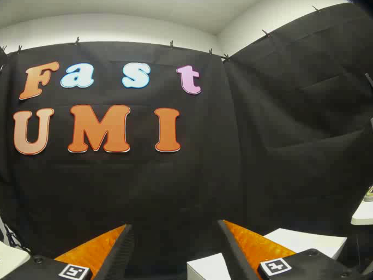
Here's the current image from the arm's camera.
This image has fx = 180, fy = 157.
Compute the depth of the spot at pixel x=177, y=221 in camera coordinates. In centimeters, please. ~113.4cm
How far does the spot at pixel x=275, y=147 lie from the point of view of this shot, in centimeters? ~114.4cm
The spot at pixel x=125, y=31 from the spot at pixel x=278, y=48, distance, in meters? ~1.969m
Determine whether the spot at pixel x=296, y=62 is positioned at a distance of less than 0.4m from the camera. No
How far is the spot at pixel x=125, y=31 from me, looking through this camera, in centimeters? ~193.5cm
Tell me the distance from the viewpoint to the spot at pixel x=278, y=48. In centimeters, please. ~108.6cm
